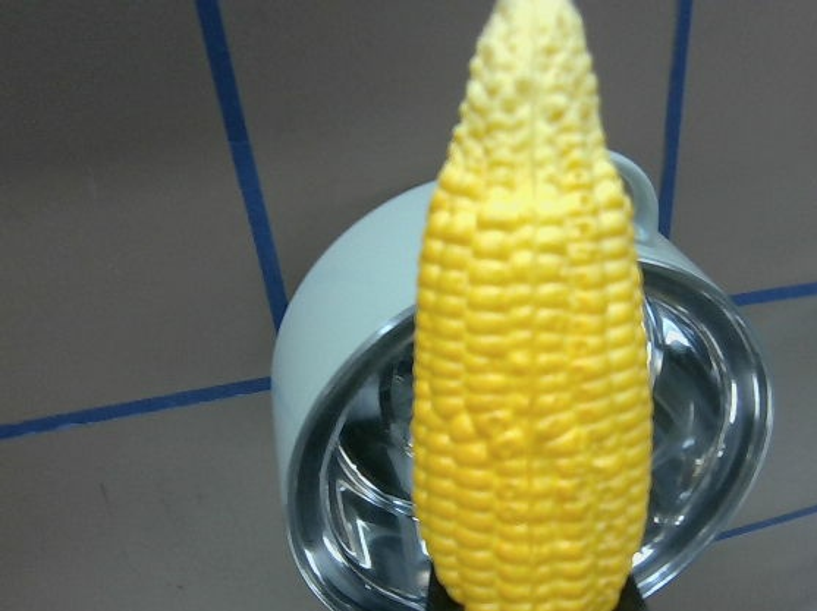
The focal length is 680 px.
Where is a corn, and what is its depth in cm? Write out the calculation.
Pixel: (533, 403)
Opposite edges: (415, 351), (644, 351)
Span in the image = 644 - 415 = 229 px
Real span ~ 4.1 cm
Depth = focal length * real span / span in the image = 680 * 4.1 / 229 = 12.2 cm
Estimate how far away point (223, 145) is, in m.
0.328
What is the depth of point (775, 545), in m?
0.584
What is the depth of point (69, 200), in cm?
32.4
